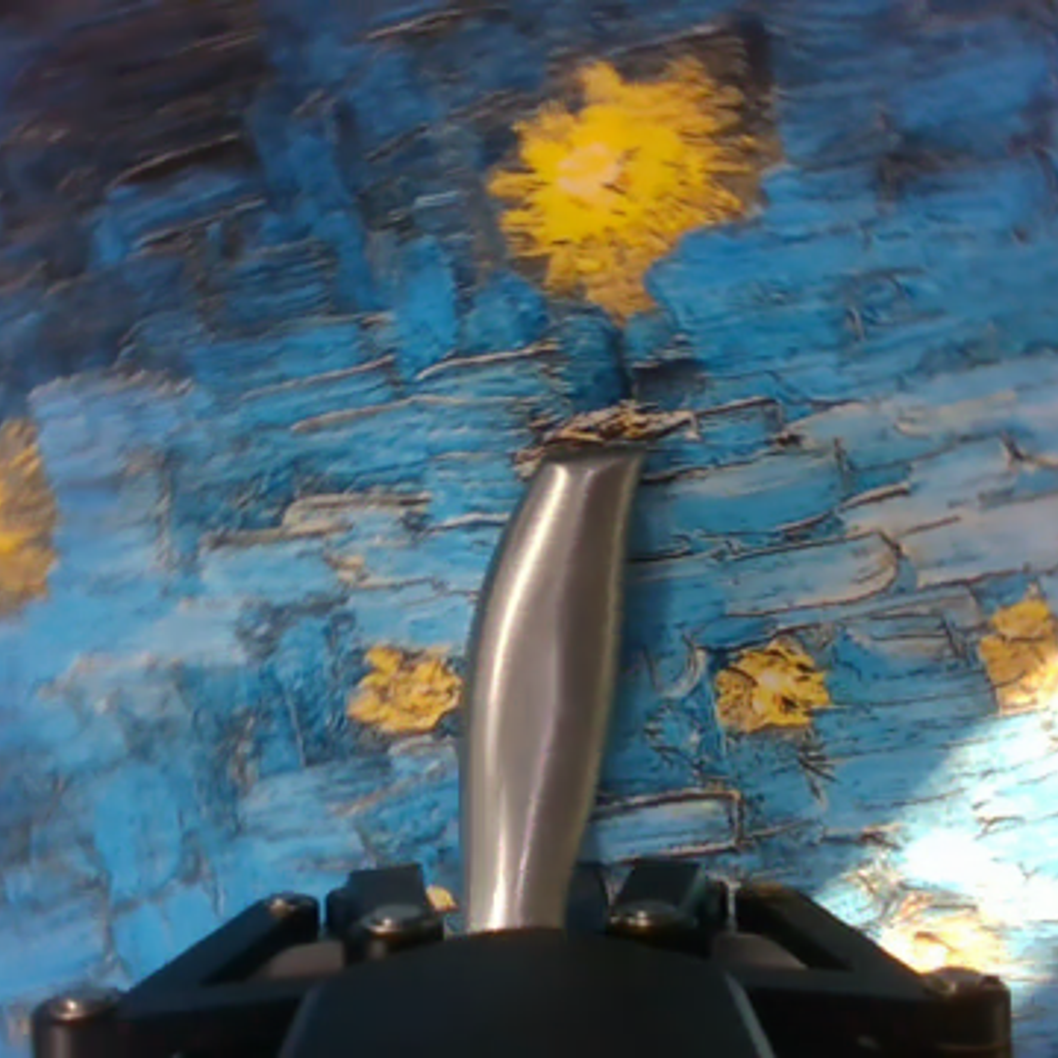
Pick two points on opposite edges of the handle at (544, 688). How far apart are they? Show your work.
Physical size ≈ 3.0 cm
Opposite edges: (469, 680), (612, 697)
Size in the image = sqrt((612 - 469)^2 + (697 - 680)^2) = 144 px
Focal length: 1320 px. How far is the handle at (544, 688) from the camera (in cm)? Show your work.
Distance = focal length * physical size / size in the image = 1320 * 3.0 / 144 = 27.5 cm
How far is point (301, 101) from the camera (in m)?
0.283
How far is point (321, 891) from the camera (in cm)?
29.8
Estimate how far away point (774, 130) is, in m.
0.281
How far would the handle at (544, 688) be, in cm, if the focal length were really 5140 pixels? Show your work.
Distance = focal length * physical size / size in the image = 5140 * 3.0 / 144 = 107.1 cm
